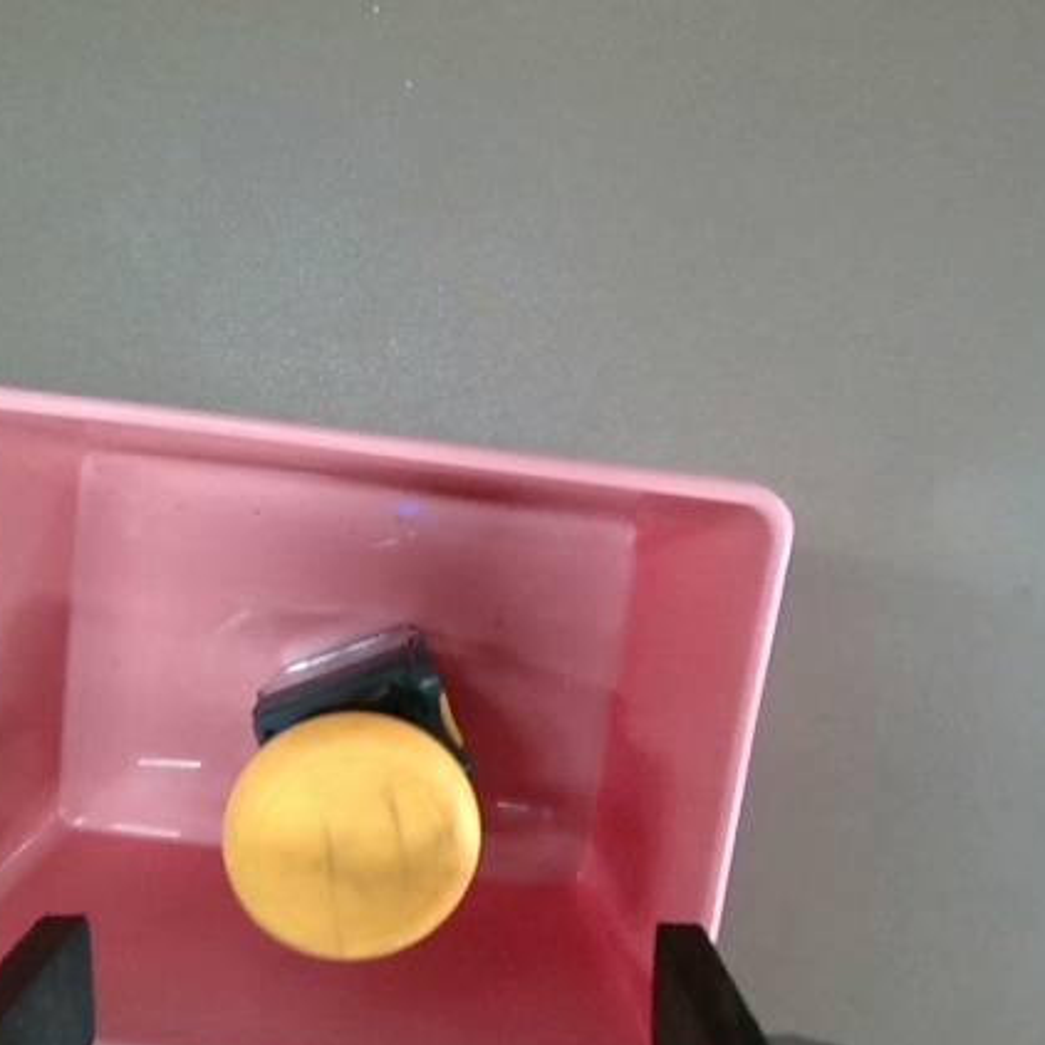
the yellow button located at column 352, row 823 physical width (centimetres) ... 3.8
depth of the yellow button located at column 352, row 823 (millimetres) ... 142
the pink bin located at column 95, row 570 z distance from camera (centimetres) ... 21.6
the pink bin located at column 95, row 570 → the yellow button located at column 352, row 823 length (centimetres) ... 10.6
